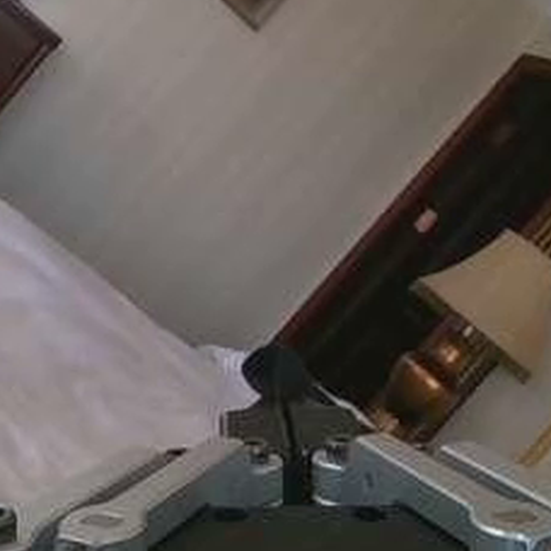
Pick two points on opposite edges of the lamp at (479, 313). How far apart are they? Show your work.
Actual span: about 60.9 cm
Edge pixels: (441, 424), (508, 232)
Apparent span = sqrt((508 - 441)^2 + (424 - 232)^2) = 203 px
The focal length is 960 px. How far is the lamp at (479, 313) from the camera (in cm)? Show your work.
Distance from the camera = focal length * actual span / apparent span = 960 * 60.9 / 203 = 288.0 cm
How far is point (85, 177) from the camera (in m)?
3.70
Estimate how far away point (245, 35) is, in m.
3.72
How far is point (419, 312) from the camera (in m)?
3.98
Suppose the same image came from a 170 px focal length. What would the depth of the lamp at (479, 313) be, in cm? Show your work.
Distance from the camera = focal length * actual span / apparent span = 170 * 60.9 / 203 = 51.0 cm
